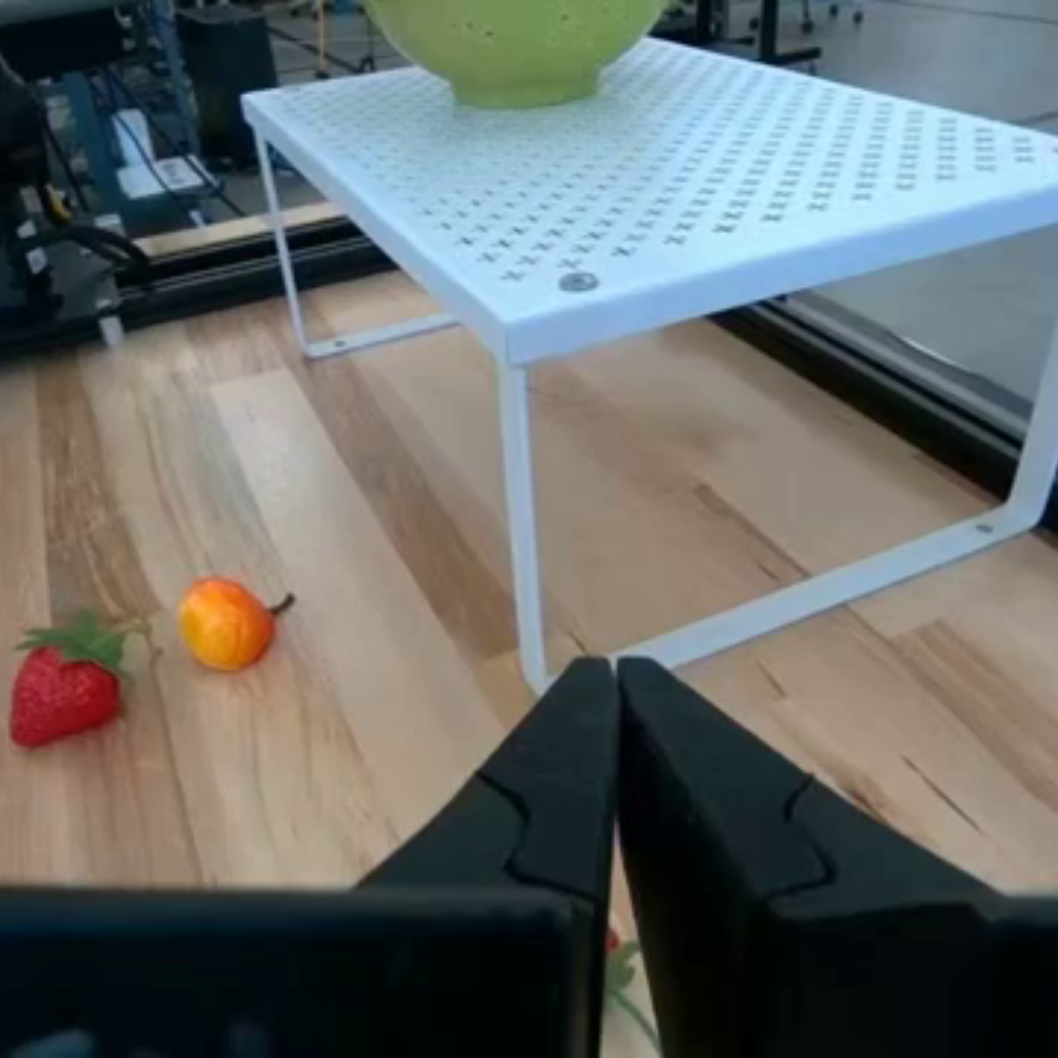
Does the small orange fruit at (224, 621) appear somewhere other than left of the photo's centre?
no
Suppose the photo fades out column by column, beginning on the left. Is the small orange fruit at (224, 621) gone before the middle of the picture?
yes
